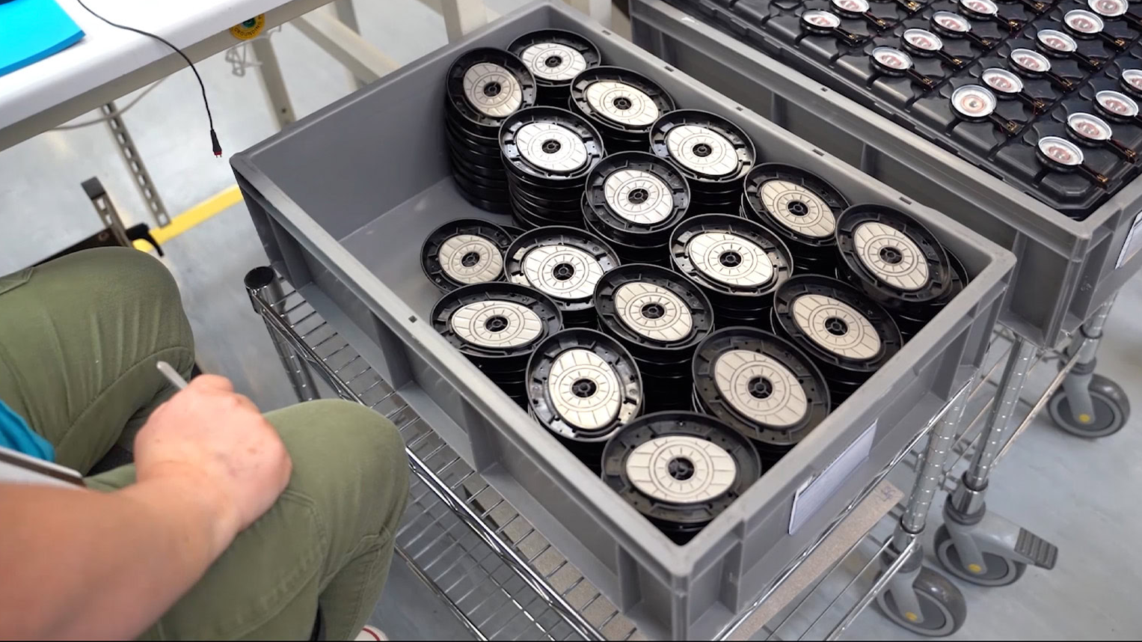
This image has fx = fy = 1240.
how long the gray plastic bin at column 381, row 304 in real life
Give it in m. About 0.585m, I think.
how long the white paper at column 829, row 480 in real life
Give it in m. About 0.109m, I think.
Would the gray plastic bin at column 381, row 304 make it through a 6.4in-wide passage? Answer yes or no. no
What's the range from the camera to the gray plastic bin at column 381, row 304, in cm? 99.2cm or so.
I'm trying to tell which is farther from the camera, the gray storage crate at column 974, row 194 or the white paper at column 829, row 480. The gray storage crate, I'd say.
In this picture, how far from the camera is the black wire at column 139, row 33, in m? 1.031m, roughly.
